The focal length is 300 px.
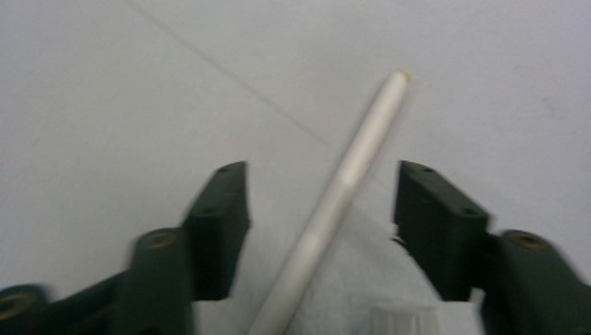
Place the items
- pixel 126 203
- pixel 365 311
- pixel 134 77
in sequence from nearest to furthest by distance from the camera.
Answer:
pixel 365 311, pixel 126 203, pixel 134 77

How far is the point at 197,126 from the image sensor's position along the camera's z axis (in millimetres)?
168

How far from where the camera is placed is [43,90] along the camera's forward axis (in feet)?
0.609

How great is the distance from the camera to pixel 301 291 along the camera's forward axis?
0.449 ft

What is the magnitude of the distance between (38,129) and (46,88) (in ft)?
0.090

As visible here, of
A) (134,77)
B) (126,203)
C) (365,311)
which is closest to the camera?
(365,311)

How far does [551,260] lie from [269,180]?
114 mm

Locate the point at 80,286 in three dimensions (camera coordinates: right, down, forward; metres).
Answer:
(-0.106, 0.059, 0.149)

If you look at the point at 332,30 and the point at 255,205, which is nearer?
the point at 255,205

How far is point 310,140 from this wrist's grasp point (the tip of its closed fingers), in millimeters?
50

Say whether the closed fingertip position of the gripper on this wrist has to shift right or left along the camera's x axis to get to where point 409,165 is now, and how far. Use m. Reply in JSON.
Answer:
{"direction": "right", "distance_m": 0.026}

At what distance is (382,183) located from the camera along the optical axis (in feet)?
0.485

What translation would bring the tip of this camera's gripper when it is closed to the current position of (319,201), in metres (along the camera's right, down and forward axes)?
(0.003, 0.010, 0.036)

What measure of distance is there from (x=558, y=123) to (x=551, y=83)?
2.3 centimetres

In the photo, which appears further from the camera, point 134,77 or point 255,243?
point 134,77

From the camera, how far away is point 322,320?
13.2 cm

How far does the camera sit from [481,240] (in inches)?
2.72

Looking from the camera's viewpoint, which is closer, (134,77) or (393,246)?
(393,246)

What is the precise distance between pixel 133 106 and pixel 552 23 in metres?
0.241

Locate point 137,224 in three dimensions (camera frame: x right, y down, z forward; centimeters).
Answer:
(-8.1, 2.9, 15.5)

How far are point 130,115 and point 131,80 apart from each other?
0.024 meters

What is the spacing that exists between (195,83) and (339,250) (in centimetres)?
12.3

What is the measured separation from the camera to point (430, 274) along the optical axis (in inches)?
3.09

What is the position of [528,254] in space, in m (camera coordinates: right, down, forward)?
(0.047, 0.018, 0.061)

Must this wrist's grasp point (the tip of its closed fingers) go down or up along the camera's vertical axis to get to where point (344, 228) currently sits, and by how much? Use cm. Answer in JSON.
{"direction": "down", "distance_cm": 2.2}

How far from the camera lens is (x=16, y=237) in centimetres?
15.9

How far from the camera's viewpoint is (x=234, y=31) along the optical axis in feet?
0.606
